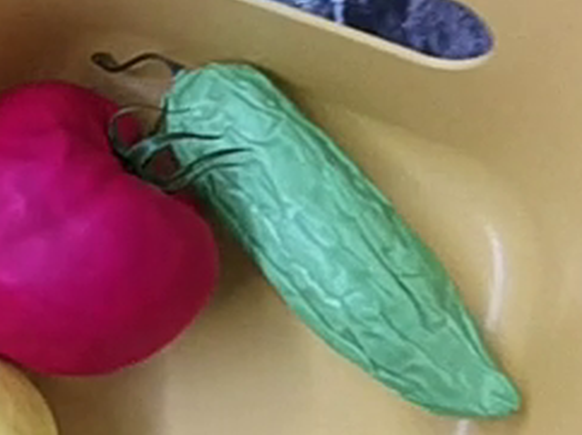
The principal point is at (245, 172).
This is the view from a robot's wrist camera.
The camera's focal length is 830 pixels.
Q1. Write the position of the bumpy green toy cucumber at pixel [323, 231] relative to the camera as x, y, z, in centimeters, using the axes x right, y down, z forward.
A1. (2.1, 1.6, 21.7)

